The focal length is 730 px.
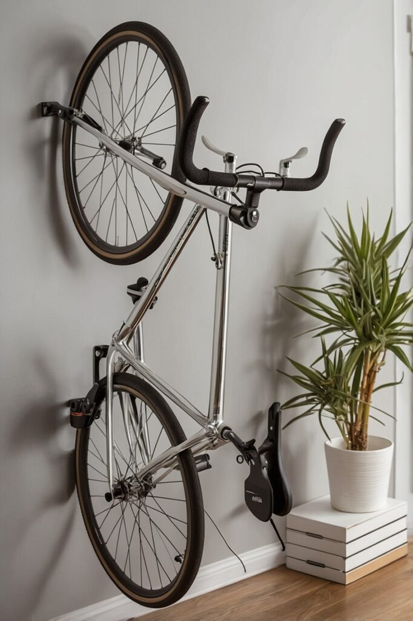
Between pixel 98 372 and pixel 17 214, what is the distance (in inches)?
19.7

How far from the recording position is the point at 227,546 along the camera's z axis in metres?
2.59

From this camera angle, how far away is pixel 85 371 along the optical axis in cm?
216

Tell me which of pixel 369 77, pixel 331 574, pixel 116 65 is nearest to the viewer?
pixel 116 65

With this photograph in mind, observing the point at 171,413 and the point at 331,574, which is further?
the point at 331,574

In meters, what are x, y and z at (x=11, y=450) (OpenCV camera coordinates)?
(-0.53, 0.38, 2.01)

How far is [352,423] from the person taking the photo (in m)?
2.72

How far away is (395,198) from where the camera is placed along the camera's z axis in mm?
3189

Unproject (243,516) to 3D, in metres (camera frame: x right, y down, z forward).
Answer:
(0.13, 0.74, 2.63)

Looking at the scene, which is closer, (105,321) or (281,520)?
(105,321)

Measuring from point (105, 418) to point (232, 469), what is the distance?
759 millimetres

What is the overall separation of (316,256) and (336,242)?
14 cm

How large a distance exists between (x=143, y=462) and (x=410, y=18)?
2.29 meters

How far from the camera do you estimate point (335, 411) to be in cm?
268

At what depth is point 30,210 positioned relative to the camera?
2.01 meters

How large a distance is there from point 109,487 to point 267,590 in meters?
0.86

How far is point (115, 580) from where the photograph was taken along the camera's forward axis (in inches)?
82.1

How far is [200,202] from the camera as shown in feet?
5.44

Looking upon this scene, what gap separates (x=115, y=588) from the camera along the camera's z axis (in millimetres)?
2252

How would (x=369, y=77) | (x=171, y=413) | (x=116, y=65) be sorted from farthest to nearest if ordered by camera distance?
(x=369, y=77) > (x=116, y=65) > (x=171, y=413)

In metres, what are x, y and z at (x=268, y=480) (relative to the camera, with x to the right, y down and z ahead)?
(0.14, 0.38, 1.64)

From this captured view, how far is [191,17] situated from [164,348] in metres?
1.08

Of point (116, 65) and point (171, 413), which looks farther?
point (116, 65)
